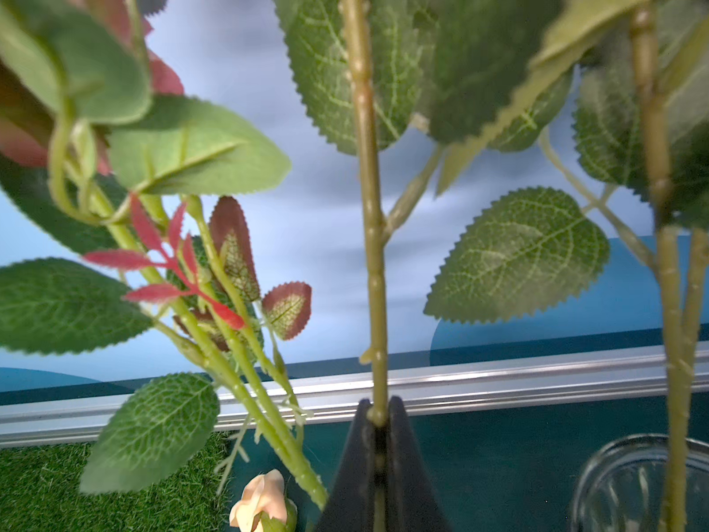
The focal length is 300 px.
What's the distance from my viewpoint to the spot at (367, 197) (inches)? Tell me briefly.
Relative to the camera, the spot at (367, 197) sits at a depth of 3 in.

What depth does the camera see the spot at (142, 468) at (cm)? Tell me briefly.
In camera coordinates, the spot at (142, 468) has a depth of 10 cm.

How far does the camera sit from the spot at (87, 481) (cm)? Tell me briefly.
The distance from the camera to the spot at (87, 481) is 10 cm.

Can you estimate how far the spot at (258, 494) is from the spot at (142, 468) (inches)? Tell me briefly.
The spot at (142, 468) and the spot at (258, 494) sit about 9 in from each other.

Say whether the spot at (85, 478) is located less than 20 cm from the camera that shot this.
Yes

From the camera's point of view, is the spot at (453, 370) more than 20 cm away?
Yes

